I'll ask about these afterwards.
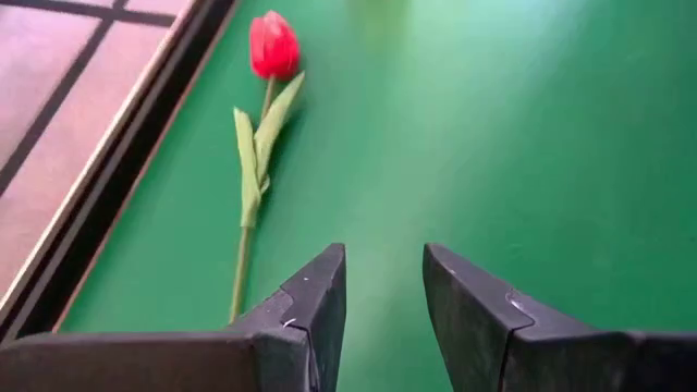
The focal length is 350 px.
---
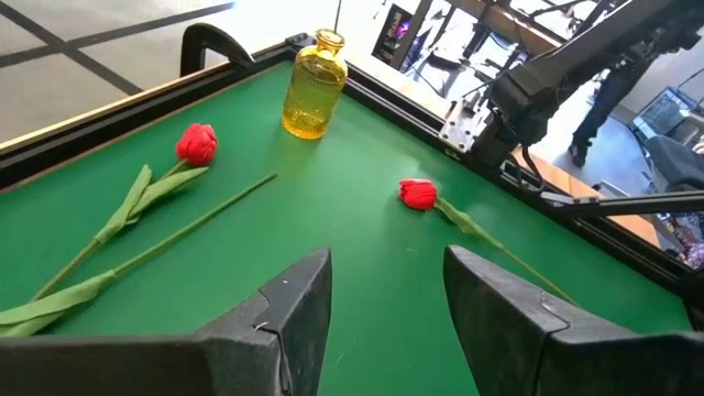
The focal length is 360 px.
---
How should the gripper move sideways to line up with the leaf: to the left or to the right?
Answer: left
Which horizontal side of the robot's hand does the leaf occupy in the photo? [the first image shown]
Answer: left
